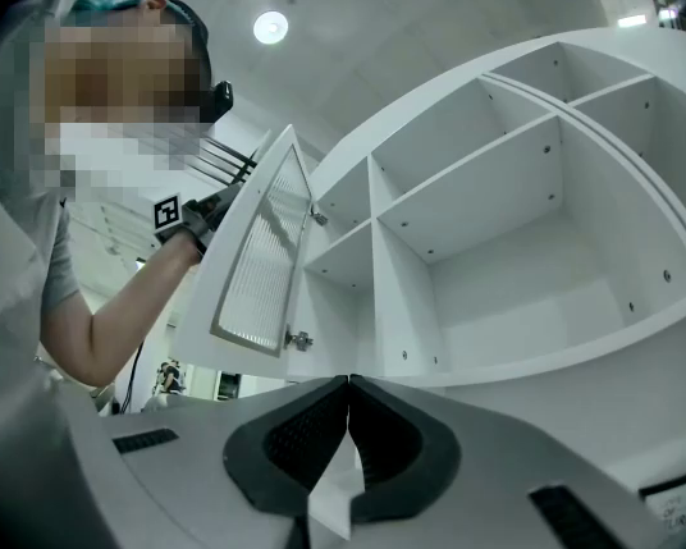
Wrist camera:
Operator: How far does the camera sit from the point at (526, 346)?
[1] 15.9 centimetres
[2] 27.1 centimetres
Robot: [2]
Operator: How far off is the point at (416, 105) from the point at (435, 291)?
[1] 27.6 centimetres
[2] 60.0 centimetres
[3] 284.2 centimetres
[4] 130.6 centimetres
Robot: [4]
Operator: Depth check: is the point at (527, 261) in front of the point at (242, 118) from the camera's point of view?
[1] Yes
[2] No
Robot: [1]
